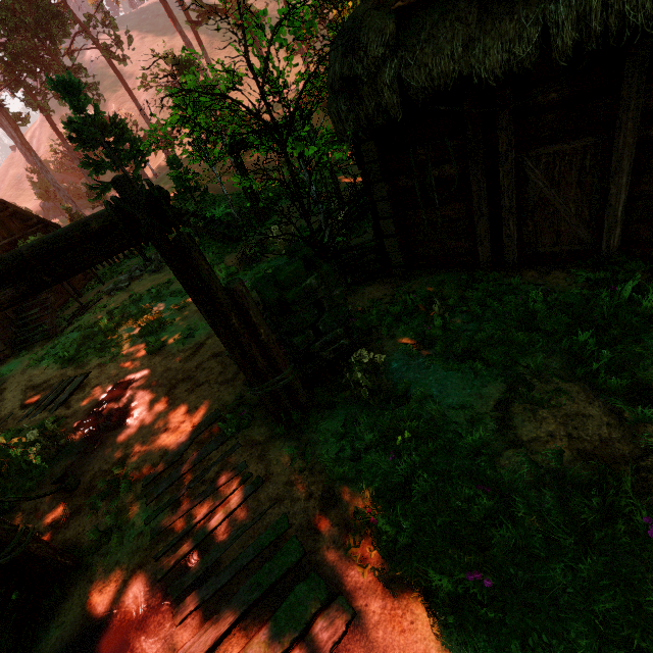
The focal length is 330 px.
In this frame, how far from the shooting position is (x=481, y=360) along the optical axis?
453 cm

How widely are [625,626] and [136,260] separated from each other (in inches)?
840

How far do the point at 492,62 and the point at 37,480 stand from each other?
32.4ft

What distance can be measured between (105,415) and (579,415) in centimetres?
840

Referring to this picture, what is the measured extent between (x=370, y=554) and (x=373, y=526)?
253 mm

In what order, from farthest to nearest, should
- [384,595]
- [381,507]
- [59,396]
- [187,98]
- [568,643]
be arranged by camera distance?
[59,396], [187,98], [381,507], [384,595], [568,643]

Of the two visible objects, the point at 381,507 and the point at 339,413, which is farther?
the point at 339,413

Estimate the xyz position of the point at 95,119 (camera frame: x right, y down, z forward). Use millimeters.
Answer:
(-14101, -12607, 19922)

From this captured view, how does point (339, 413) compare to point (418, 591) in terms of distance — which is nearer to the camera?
point (418, 591)

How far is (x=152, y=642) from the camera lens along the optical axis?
3.33 metres

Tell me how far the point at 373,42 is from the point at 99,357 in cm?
1009

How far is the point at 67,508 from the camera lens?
5.34 metres

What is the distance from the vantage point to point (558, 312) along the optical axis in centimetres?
466

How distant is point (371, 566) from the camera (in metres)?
3.09

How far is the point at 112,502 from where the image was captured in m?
4.98

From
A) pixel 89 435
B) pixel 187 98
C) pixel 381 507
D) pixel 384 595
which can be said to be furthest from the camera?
pixel 89 435

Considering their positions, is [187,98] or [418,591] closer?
[418,591]

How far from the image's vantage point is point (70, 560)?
4.29m

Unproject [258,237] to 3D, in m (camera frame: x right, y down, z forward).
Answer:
(-2.95, -3.88, 14.20)

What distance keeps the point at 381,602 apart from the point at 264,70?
6.65 metres

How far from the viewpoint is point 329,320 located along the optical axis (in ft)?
16.5

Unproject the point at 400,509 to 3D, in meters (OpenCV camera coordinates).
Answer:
(0.73, 1.82, 3.24)

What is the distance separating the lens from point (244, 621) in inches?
126
